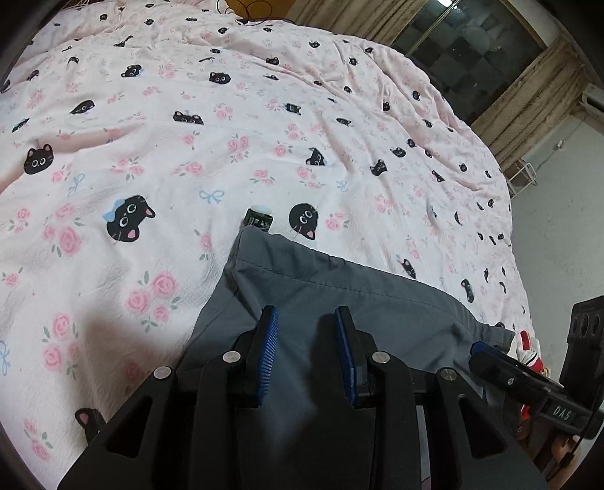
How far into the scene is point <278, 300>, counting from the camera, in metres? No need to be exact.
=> 0.12 metres
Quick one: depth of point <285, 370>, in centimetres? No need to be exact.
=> 10 centimetres
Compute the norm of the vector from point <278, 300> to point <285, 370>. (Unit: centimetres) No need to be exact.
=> 4 centimetres
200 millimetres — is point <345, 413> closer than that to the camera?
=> yep
